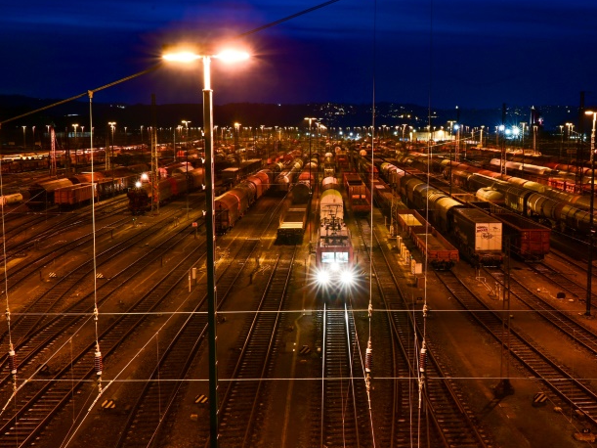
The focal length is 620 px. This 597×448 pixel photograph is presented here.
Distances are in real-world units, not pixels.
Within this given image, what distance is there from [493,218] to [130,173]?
48.9 m

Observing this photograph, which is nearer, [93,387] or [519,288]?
[93,387]

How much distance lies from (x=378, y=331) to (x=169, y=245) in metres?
20.2

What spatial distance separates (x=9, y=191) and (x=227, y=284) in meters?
38.6

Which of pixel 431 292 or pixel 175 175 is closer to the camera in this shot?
pixel 431 292

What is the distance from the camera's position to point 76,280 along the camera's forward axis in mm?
29710

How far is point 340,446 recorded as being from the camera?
1387 cm

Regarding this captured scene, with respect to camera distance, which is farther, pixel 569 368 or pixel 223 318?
pixel 223 318

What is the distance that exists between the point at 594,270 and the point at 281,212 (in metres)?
29.0

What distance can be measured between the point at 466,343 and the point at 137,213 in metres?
36.6

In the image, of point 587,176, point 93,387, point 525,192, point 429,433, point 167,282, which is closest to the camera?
point 429,433

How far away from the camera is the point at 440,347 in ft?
66.3

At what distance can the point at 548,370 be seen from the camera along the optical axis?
59.4 feet

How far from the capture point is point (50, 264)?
33260 millimetres

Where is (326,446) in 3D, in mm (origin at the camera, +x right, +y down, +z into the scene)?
(633, 4950, 13864)

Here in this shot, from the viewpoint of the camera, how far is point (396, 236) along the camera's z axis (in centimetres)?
4127

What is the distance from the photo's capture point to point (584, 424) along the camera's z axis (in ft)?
47.9

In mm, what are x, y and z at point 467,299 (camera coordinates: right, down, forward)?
(7148, 3204, 26038)

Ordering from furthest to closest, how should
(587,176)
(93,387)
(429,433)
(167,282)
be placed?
(587,176)
(167,282)
(93,387)
(429,433)

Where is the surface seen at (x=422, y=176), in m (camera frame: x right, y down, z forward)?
(11.99, -4.58, 59.67)

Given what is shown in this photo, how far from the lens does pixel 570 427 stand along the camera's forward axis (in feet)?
47.3

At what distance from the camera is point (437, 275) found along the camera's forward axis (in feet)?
102

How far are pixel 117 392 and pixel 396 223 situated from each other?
1153 inches
